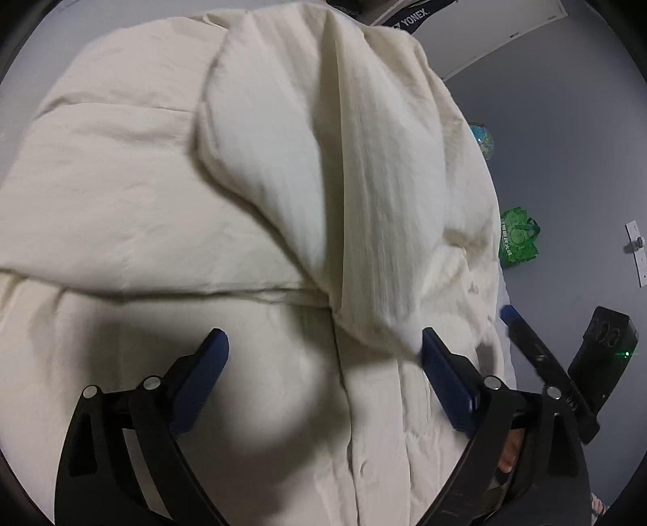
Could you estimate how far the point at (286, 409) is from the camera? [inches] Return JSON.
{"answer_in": 4.7}

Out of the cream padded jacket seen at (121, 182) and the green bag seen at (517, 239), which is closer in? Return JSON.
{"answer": "cream padded jacket"}

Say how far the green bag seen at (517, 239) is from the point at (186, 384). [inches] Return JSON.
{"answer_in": 60.4}

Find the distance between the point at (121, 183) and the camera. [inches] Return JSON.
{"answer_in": 4.0}

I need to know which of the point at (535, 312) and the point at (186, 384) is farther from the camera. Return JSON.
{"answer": "point at (535, 312)"}

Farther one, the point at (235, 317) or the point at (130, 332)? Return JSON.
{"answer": "point at (235, 317)"}

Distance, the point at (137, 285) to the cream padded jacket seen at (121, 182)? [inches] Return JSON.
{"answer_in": 2.5}

